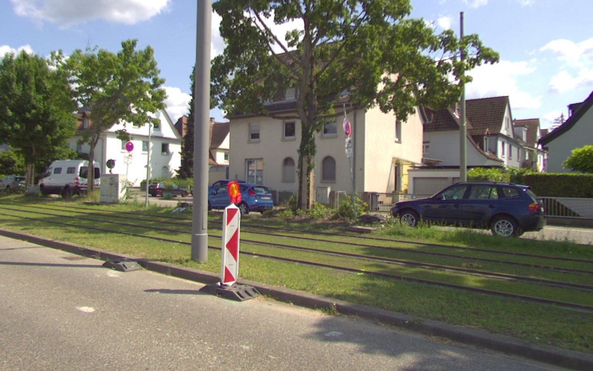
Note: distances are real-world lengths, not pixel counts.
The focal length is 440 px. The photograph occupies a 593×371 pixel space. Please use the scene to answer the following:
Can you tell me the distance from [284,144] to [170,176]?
85.6 ft

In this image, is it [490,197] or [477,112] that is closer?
[490,197]

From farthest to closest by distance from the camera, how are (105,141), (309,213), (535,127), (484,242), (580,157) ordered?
(535,127) > (105,141) > (580,157) > (309,213) > (484,242)

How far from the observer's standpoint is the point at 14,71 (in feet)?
97.0

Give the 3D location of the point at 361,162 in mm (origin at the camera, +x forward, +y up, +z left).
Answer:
(28718, 1466, -4099)

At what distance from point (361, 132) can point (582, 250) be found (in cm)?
1855

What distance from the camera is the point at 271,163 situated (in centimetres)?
3292

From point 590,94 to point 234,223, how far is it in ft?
78.9

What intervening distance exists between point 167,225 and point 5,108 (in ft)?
82.5

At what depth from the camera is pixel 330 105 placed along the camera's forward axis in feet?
71.4

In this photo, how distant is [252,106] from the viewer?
1971 centimetres

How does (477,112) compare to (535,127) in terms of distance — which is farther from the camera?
(535,127)

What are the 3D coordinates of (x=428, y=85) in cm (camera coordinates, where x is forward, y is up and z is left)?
(1388, 300, -402)

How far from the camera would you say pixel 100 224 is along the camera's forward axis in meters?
14.5

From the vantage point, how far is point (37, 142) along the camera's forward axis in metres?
30.8

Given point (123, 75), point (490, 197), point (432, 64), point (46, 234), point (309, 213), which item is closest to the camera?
point (46, 234)

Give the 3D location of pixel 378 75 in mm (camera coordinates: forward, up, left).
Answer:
(15630, 3746, -2829)

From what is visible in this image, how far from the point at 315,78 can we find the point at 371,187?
1275 centimetres

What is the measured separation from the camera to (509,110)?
48.3 meters

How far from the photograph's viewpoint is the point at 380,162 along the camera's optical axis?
3040cm

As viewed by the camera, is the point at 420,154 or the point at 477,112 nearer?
the point at 420,154

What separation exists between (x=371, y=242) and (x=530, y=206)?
503 centimetres

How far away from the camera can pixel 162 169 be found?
5282 cm
